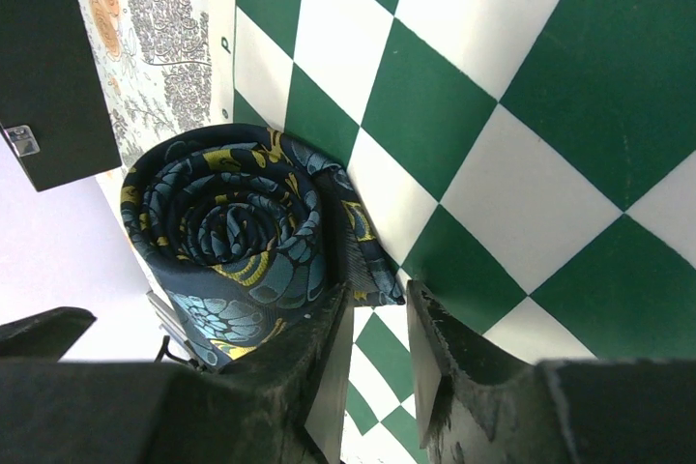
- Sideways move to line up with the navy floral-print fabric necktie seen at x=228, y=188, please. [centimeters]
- Left: 6.2 cm
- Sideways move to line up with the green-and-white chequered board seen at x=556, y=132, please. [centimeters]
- Right: 3.9 cm
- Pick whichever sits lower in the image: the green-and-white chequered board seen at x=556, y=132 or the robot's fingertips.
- The robot's fingertips
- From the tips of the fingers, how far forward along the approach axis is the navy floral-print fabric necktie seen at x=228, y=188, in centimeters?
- 4.2 cm
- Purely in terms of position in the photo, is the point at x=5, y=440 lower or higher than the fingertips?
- Lower
